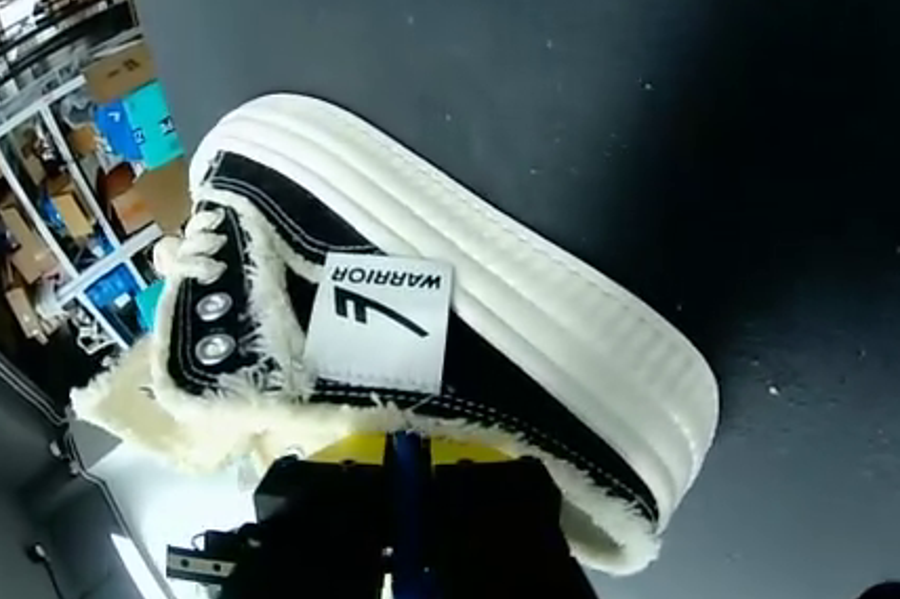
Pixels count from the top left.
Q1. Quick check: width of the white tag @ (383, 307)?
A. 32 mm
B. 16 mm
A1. A

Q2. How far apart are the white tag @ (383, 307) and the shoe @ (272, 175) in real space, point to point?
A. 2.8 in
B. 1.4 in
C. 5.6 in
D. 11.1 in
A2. A

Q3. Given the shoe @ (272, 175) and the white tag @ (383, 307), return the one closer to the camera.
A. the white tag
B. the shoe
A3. A

